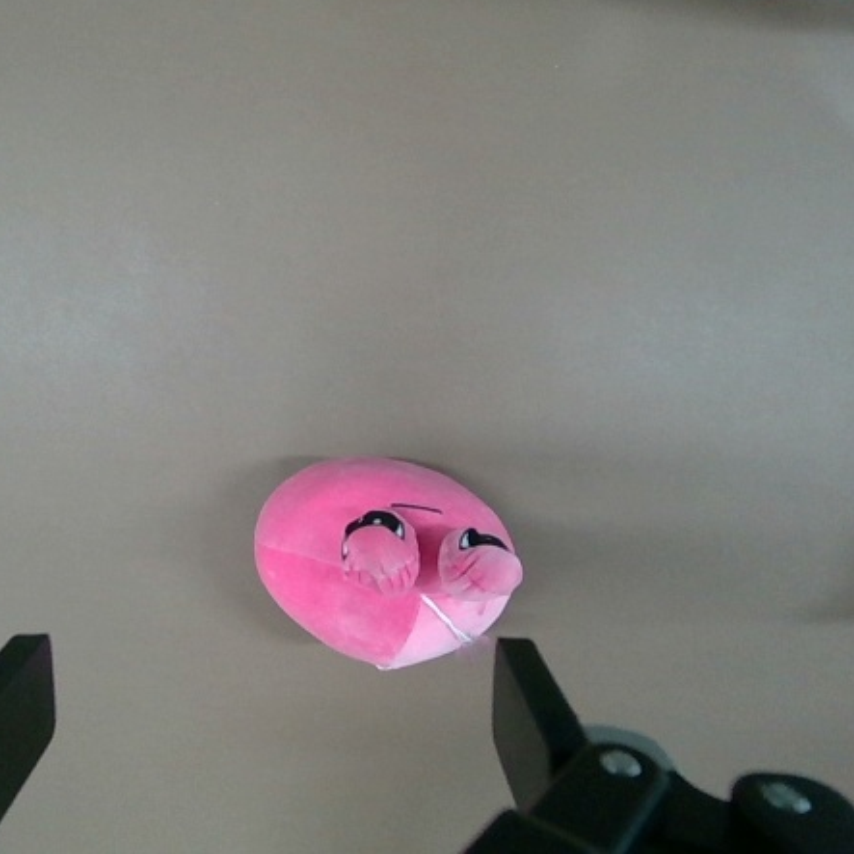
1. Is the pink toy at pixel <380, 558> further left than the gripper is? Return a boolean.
false
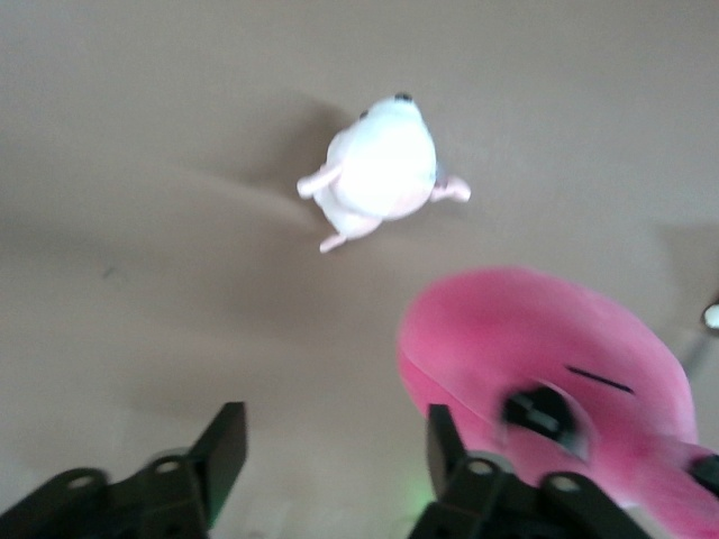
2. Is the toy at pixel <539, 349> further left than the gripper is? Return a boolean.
false
